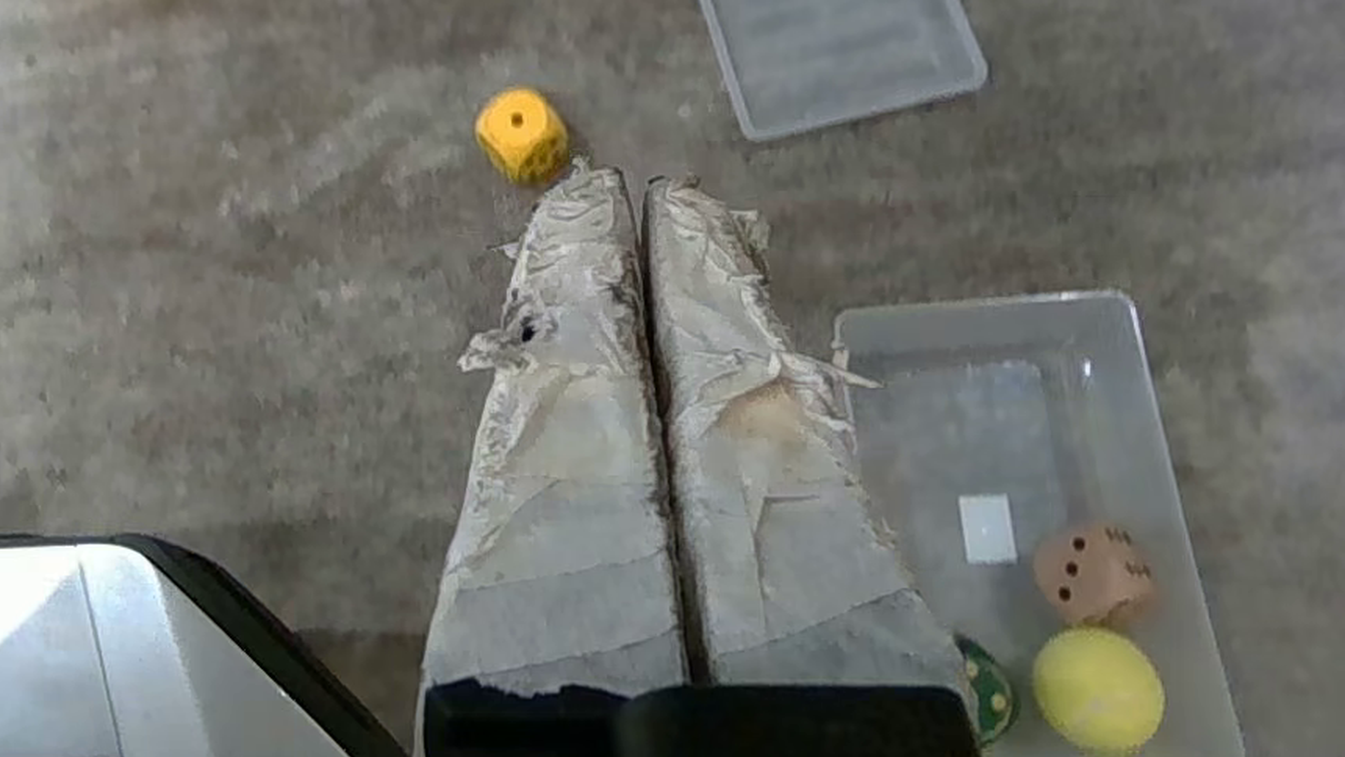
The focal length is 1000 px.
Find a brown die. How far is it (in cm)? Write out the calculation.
Pixel: (1090, 576)
Edges: (1046, 598), (1139, 552)
Size in the image = √((1139 − 1046)² + (598 − 552)²) = 104 px
True size ≈ 5.9 cm
Distance from the camera = focal length × true size ÷ size in the image = 1000 × 5.9 ÷ 104 = 56.7 cm
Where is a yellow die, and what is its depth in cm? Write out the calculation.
Pixel: (523, 133)
Edges: (492, 161), (559, 114)
Size in the image = √((559 − 492)² + (161 − 114)²) = 82 px
True size ≈ 5.8 cm
Distance from the camera = focal length × true size ÷ size in the image = 1000 × 5.8 ÷ 82 = 70.7 cm
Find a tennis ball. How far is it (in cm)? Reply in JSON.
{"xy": [1098, 690], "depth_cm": 55.5}
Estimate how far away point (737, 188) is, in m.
0.729
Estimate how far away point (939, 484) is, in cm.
65.3
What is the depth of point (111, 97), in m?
0.817
